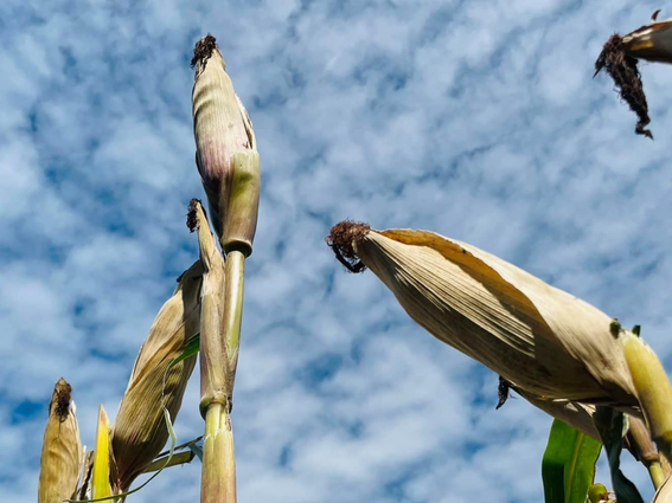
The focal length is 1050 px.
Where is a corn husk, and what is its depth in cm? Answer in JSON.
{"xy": [497, 314], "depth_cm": 75.5}
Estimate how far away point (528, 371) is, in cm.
74.2
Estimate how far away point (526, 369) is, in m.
0.74
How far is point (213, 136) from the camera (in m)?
0.99
